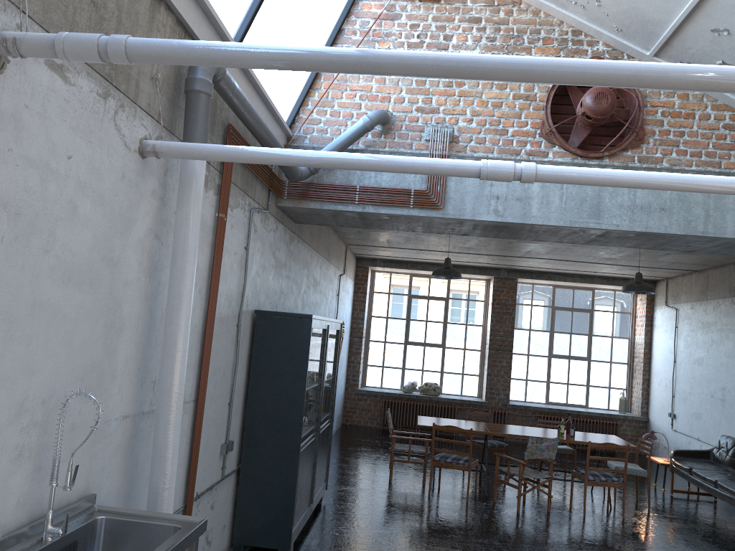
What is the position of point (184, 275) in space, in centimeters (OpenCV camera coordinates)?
(-107, 0, 372)

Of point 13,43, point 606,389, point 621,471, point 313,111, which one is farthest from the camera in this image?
point 606,389

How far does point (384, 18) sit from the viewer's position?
697 centimetres

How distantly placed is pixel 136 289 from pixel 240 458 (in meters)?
3.02

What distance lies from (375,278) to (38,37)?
1361 centimetres

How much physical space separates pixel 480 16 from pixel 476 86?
2.58 ft

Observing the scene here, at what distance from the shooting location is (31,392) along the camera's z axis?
8.98ft

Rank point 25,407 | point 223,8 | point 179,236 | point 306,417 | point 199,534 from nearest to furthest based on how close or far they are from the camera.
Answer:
point 25,407
point 199,534
point 179,236
point 223,8
point 306,417

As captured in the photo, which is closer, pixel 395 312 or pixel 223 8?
pixel 223 8

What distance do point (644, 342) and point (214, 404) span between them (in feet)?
38.8

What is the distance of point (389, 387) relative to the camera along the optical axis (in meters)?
15.5

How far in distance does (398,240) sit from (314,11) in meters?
5.99

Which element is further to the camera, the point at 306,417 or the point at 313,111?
the point at 313,111

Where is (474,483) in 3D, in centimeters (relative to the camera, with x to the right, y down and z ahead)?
(164, 321, 982)

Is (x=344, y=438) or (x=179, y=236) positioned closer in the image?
(x=179, y=236)

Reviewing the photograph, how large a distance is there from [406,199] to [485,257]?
21.9 feet

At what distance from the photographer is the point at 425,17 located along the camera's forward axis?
6926mm

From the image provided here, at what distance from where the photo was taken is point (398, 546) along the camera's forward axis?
6585 mm

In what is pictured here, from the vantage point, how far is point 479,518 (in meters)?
7.89

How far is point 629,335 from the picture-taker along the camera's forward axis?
1513cm

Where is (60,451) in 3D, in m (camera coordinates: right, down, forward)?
(-1.45, 0.83, 3.00)

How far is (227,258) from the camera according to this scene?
17.3ft

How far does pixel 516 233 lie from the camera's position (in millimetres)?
7170
